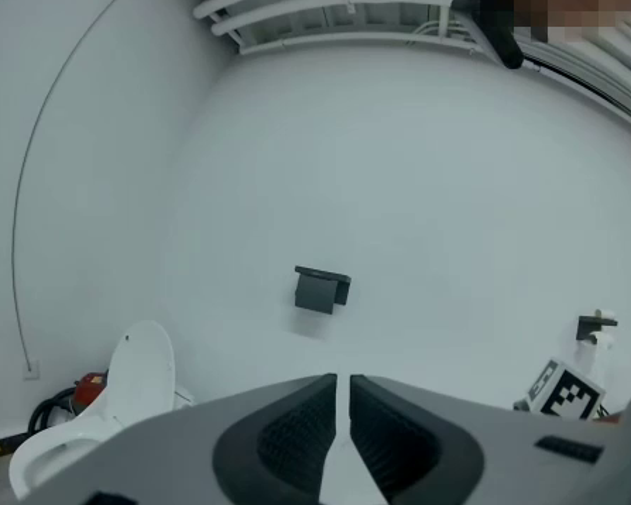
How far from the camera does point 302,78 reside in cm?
105.4

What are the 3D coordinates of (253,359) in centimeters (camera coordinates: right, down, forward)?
(-25.0, 41.3, 76.5)

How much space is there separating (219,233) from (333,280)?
0.59m

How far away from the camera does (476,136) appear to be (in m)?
0.73

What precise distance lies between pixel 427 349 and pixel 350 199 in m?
0.61

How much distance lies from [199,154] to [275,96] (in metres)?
0.53

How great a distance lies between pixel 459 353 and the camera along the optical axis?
0.58m

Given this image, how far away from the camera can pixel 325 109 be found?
0.95 m

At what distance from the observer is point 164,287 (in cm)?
97.0

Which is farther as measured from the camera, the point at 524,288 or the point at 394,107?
the point at 394,107

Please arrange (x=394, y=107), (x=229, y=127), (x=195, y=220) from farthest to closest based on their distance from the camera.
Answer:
(x=229, y=127)
(x=195, y=220)
(x=394, y=107)

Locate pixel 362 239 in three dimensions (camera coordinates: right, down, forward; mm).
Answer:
(167, -50, 756)

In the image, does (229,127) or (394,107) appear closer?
(394,107)

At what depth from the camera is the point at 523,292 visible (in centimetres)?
55.3

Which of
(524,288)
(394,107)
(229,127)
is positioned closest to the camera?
(524,288)

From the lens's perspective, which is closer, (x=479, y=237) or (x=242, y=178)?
(x=479, y=237)

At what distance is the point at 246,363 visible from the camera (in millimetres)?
769

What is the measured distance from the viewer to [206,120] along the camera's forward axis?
1182 mm

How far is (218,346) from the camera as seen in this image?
81.8 centimetres

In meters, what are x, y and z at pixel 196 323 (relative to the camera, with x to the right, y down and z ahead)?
(-0.537, 0.309, 0.870)

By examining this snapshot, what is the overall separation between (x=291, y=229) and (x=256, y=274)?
0.23 m

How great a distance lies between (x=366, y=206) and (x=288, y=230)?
313 millimetres

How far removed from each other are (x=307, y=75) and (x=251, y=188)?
0.77 metres
